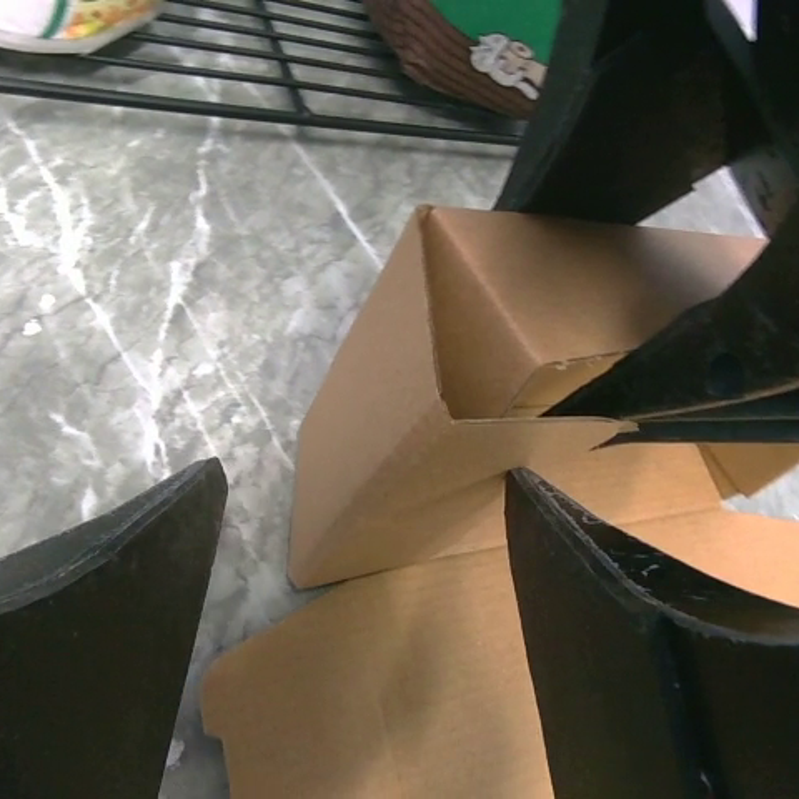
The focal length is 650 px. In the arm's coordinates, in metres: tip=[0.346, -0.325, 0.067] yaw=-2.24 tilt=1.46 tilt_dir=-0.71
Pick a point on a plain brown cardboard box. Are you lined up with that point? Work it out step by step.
Plain brown cardboard box: pixel (495, 312)
Going straight down, the gripper lands at: (361, 481)
Error right in the picture: about 0.009 m
Error up in the picture: about 0.016 m
Picture right, in the arm's axes = (cos(yaw), sin(yaw)) = (cos(-2.24), sin(-2.24)) = (-0.620, -0.784)
Picture up, in the arm's axes = (-sin(yaw), cos(yaw)) = (0.784, -0.620)
Move = error right * picture right + error up * picture up = 0.009 * (-0.620, -0.784) + 0.016 * (0.784, -0.620) = (0.007, -0.017) m
New position = tip + move = (0.346, -0.325) + (0.007, -0.017) = (0.353, -0.342) m
Distance to move = sqrt(0.007^2 + (-0.017)^2) = 0.018 m
Lined up (within 0.02 m)? 0.018 < 0.02, so yes
